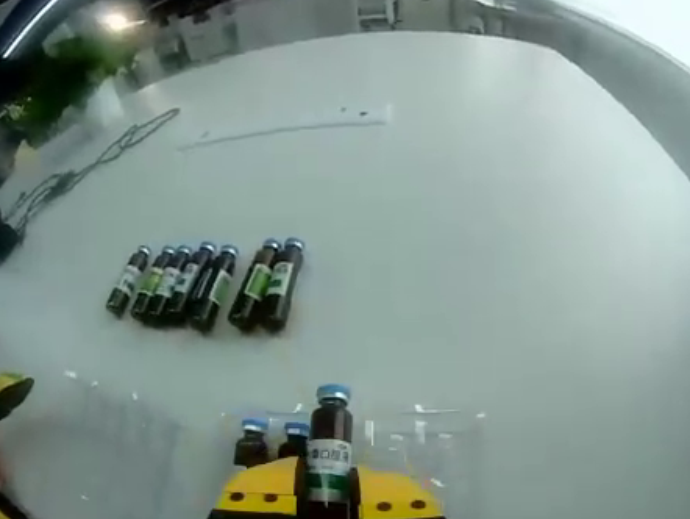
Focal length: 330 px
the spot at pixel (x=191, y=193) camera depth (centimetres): 33.0
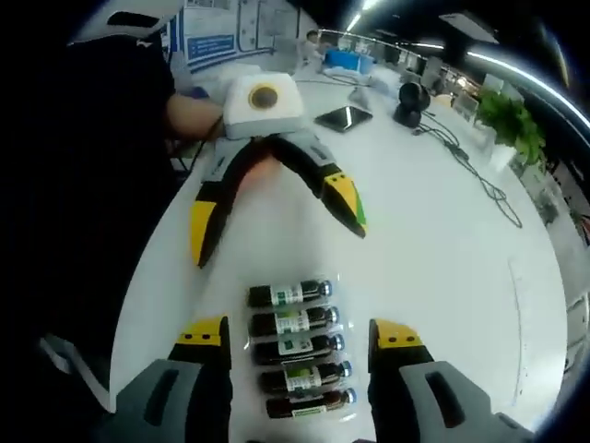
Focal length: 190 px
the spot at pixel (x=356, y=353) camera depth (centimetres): 14.0
